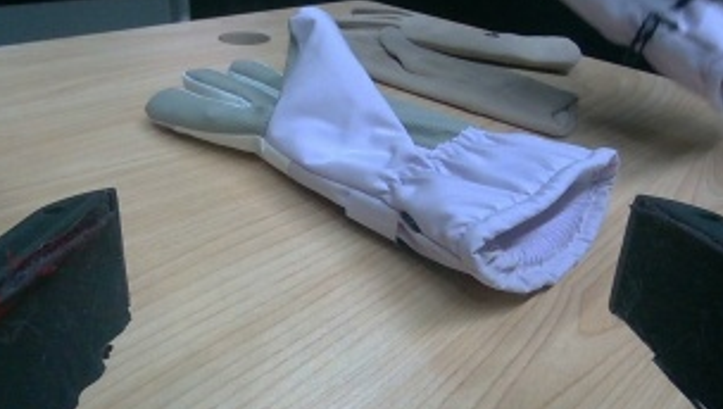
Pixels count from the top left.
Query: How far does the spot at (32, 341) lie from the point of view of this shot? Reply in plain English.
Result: In this image, the depth of the spot at (32, 341) is roughly 6.0cm.
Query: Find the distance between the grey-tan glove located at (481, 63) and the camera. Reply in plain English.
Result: The estimated depth of the grey-tan glove located at (481, 63) from the camera is 46.4cm.
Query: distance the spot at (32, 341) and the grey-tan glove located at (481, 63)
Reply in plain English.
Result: The distance of the spot at (32, 341) from the grey-tan glove located at (481, 63) is about 45.2cm.
